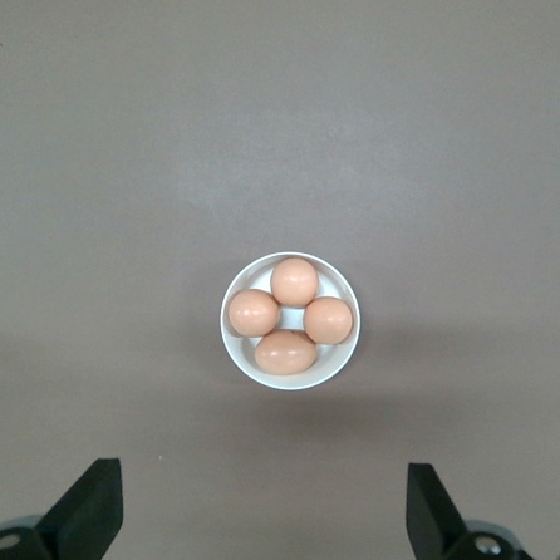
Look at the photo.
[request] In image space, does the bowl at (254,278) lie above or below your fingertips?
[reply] above
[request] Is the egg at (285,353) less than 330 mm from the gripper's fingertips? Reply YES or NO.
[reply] YES
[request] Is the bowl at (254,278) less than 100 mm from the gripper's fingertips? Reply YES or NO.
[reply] NO
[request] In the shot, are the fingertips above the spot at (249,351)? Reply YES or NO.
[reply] NO
